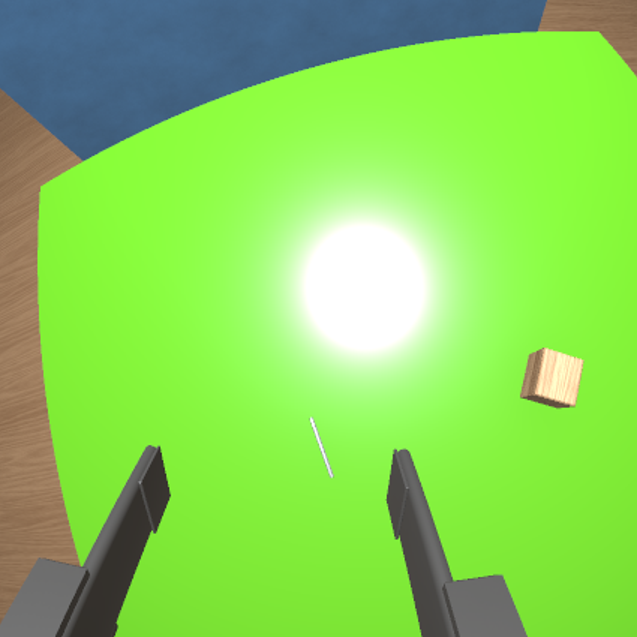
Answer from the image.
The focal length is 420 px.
For this image, determine the depth of the block located at (552,378). approx. 26.5 cm
Where along the depth axis is the surface at (242,275), counting from the camera? approx. 35.5 cm
If you stretched a string from the surface at (541,345) straight to the block located at (552,378), how long would it be? approx. 4.7 cm
What's the camera's distance to the surface at (77,429)? approx. 34.4 cm
How distant is the surface at (477,492) from the surface at (77,429)? approx. 36.3 cm
Now find how far the surface at (83,559) is from the surface at (543,284). approx. 49.7 cm
